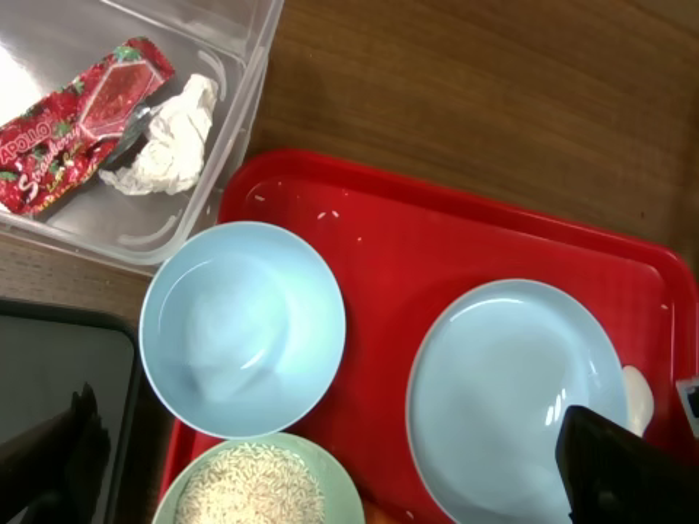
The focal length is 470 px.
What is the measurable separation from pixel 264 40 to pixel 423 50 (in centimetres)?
18.1

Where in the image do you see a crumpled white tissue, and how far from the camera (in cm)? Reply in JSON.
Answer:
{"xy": [165, 139], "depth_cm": 28.9}

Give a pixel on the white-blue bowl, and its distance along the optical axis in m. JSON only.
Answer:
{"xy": [242, 328], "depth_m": 0.307}

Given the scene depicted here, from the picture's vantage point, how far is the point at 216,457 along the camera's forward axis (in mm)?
282

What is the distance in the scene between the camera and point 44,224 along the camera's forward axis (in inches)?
11.12

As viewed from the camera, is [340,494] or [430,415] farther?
[430,415]

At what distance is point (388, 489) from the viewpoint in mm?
325

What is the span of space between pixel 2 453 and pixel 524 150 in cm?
40.9

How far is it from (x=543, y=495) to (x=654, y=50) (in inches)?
16.67

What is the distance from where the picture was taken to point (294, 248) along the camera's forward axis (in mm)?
288

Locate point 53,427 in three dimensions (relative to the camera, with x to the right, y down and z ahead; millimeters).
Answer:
(-50, 28, 78)

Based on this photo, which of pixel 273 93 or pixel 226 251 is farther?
pixel 273 93

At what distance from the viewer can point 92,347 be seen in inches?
11.20

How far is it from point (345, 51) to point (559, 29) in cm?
21.0

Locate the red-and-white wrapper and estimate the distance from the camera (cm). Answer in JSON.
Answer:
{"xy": [72, 122], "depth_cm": 28.6}

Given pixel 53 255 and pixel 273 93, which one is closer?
pixel 53 255

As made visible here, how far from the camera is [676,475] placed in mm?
66

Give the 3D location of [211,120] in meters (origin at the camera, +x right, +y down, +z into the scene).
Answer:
(-0.088, -0.090, 0.297)

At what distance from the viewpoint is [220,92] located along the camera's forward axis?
32.9cm

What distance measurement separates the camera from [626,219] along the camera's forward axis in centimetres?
42.4
